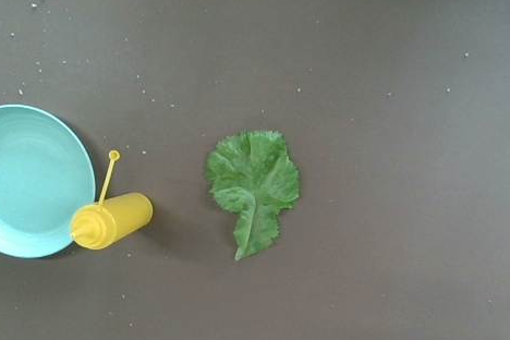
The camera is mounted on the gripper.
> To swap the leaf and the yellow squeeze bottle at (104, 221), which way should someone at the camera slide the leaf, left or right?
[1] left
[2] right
1
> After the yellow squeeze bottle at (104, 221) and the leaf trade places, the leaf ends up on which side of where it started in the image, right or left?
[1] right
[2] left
2
